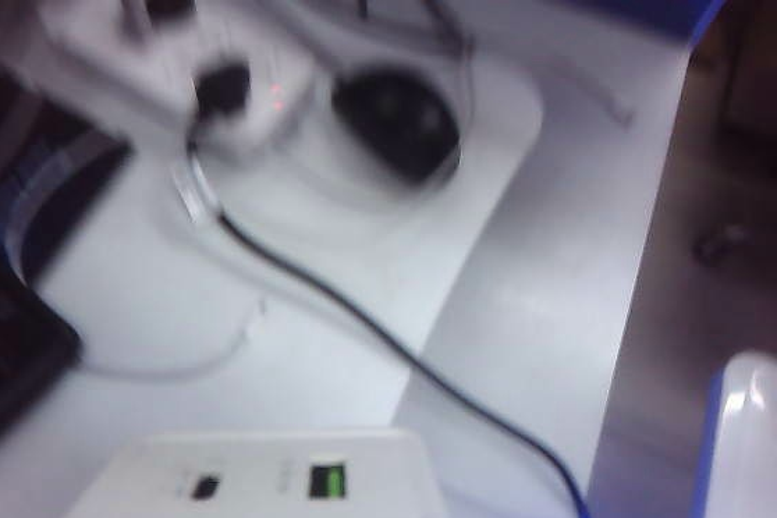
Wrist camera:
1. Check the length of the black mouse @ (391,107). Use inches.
~3.9 inches
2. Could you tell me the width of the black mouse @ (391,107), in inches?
~2.4 inches
